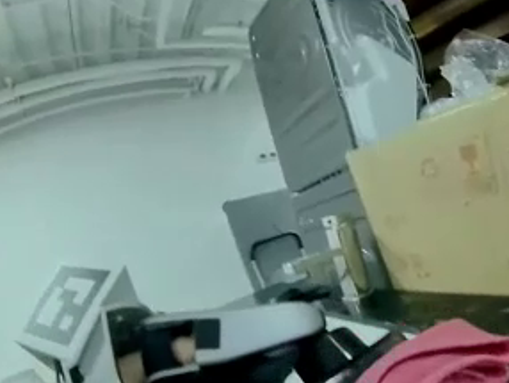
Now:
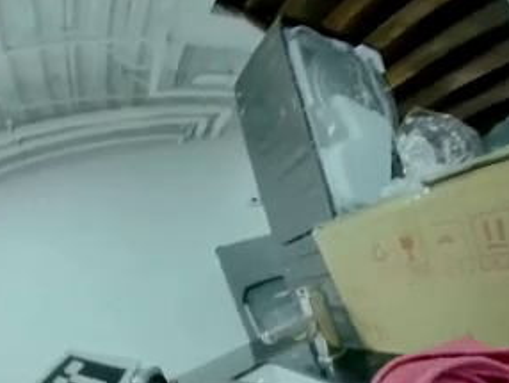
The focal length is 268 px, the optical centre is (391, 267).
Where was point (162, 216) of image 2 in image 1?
[168, 172]
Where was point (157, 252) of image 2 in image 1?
[162, 208]
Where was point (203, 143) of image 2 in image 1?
[211, 96]
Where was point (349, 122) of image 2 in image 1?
[375, 61]
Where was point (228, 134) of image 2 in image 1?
[237, 88]
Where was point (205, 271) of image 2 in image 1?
[211, 228]
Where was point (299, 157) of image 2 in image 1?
[320, 98]
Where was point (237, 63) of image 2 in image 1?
[249, 14]
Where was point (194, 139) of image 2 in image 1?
[202, 93]
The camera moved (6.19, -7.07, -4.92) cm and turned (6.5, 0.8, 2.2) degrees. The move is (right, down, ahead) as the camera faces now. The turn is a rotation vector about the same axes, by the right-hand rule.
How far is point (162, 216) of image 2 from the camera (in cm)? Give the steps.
In image 1: (168, 172)
Lens distortion: too large to triangulate
Depth ≈ 185.0 cm
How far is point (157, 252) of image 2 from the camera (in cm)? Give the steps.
In image 1: (162, 208)
Lens distortion: too large to triangulate
Depth ≈ 179.1 cm
